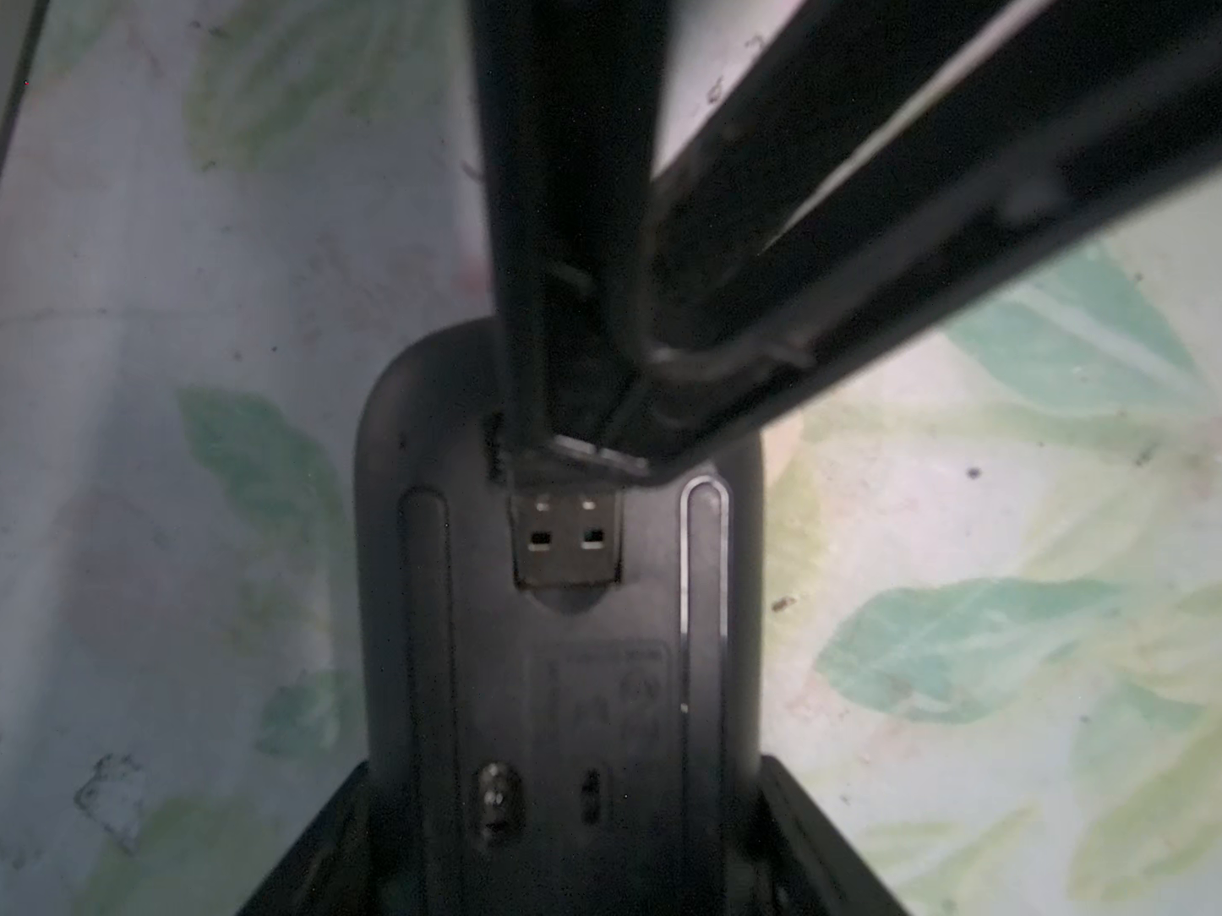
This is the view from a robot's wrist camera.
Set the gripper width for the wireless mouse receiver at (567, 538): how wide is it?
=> Approx. 1.2 centimeters.
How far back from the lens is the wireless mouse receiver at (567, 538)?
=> Approx. 6.8 centimeters.
